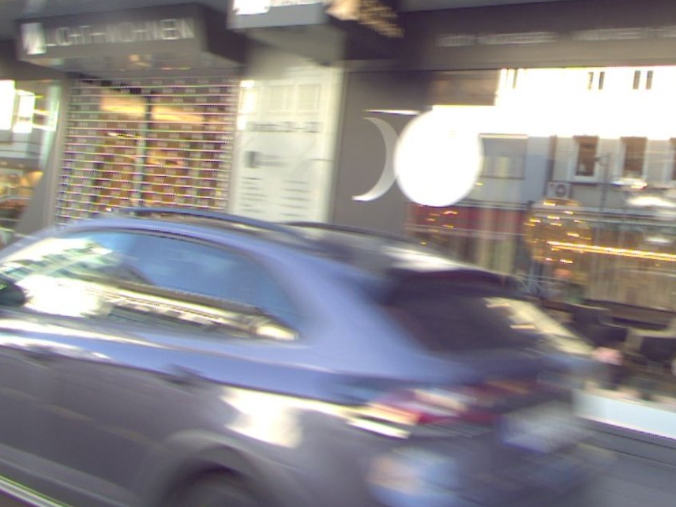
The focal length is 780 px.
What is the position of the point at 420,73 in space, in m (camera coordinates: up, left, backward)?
(1.60, -0.77, -7.20)

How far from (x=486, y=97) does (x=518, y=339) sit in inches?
233

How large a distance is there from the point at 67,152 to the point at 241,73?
3.27 metres

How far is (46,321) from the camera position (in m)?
3.52

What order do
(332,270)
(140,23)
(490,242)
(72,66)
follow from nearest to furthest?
(332,270), (140,23), (72,66), (490,242)

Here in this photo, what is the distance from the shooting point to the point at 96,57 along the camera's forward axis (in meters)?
9.40

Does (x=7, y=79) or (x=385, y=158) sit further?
(x=7, y=79)

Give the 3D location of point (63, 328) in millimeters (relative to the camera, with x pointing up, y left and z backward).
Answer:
(-299, 1099, -3403)

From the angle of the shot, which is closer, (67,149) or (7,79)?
(67,149)

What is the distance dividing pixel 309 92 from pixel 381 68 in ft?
2.94

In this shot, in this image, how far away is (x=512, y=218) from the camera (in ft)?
41.3

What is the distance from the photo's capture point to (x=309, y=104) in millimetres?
8070

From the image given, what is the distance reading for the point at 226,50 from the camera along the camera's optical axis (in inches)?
333

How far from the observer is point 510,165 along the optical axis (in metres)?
12.7

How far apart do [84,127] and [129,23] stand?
9.60 feet

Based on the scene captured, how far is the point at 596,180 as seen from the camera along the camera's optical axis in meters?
14.1

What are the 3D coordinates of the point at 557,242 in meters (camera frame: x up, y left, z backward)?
(0.16, -3.15, -10.84)

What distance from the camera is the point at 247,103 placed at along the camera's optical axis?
8.66 meters

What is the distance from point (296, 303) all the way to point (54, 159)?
29.4 feet

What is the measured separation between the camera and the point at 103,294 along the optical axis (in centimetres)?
339

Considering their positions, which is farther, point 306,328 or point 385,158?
point 385,158

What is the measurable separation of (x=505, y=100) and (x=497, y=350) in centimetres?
613

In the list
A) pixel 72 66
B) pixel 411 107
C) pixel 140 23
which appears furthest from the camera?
pixel 72 66
